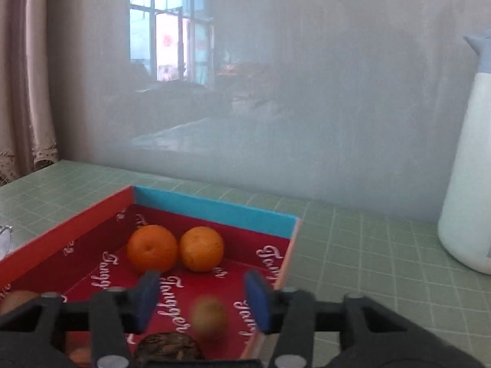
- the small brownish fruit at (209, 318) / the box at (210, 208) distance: 0.110m
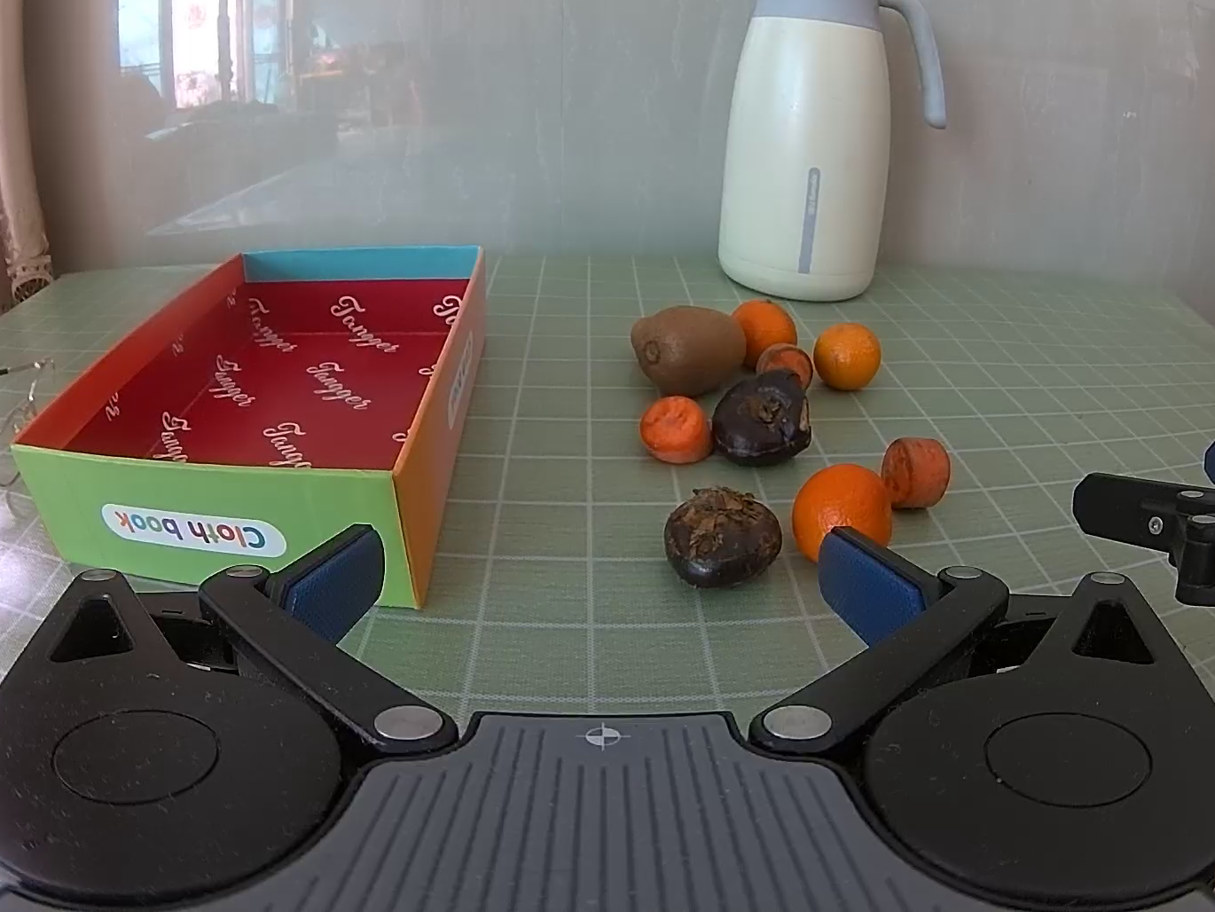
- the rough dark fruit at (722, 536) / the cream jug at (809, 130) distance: 0.330m
